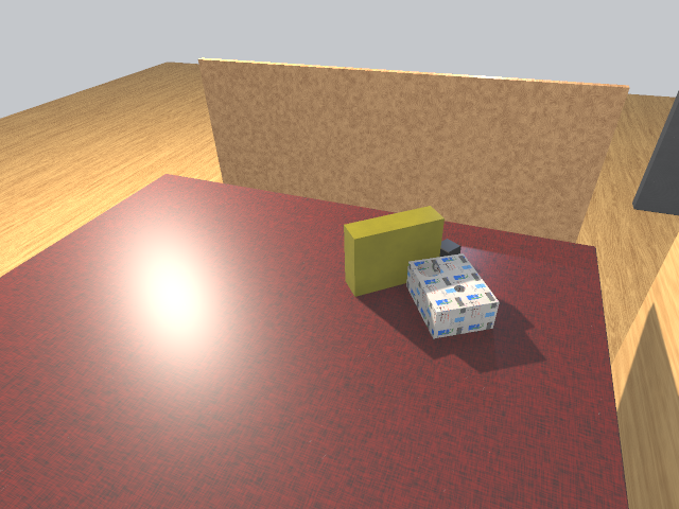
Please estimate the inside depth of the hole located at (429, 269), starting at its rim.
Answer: About 1.1 centimeters
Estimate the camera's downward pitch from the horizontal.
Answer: About 36 degrees
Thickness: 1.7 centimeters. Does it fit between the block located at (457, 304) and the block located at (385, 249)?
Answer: Nope
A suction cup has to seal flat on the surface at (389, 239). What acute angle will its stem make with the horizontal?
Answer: About 0 degrees
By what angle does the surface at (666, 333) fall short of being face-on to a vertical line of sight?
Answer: About 90 degrees
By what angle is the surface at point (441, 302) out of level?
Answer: About 0 degrees
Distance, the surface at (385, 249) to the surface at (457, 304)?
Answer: About 16.0 centimeters
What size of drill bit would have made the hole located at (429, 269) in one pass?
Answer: About 4.1 centimeters
